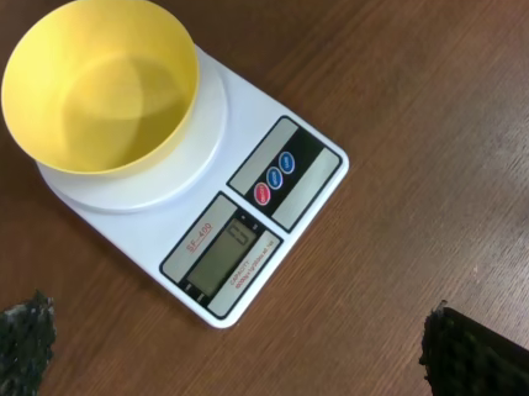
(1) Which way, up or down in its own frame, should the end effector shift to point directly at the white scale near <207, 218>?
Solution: down
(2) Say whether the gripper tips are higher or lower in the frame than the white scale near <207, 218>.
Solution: lower
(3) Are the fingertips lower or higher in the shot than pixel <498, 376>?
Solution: higher
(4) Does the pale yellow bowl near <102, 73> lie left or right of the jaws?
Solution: left
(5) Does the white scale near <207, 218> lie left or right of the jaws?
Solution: left
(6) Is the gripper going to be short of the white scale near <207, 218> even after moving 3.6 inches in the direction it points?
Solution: yes
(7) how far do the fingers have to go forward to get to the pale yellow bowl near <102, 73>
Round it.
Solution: 0.22 metres
